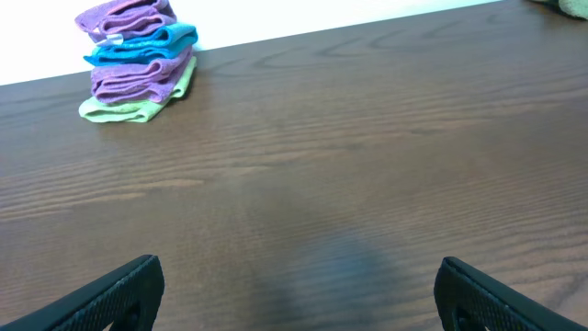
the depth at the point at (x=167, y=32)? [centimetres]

40.8 cm

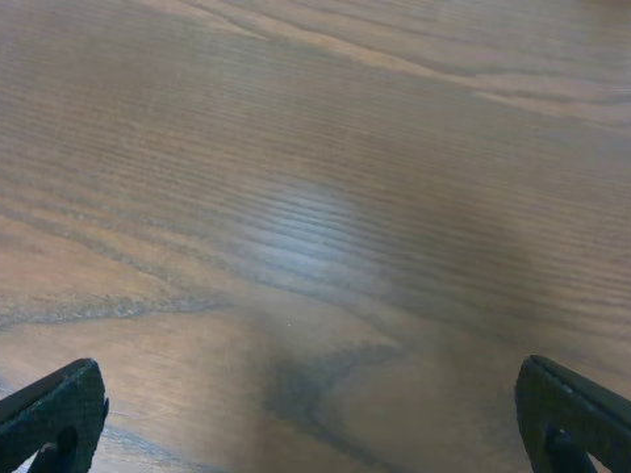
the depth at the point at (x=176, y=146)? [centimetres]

22.5 cm

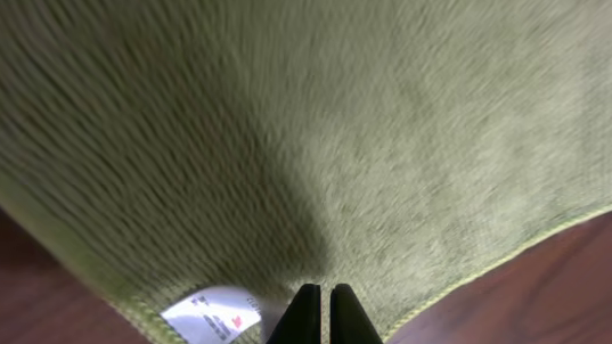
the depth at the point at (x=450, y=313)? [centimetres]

14.0 cm

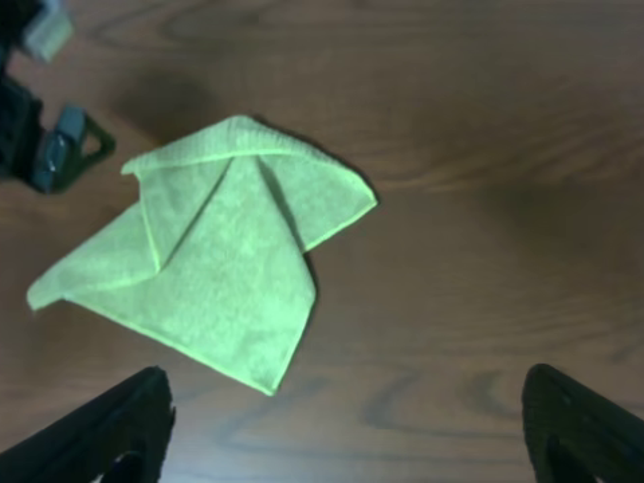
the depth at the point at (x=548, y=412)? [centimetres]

8.2 cm

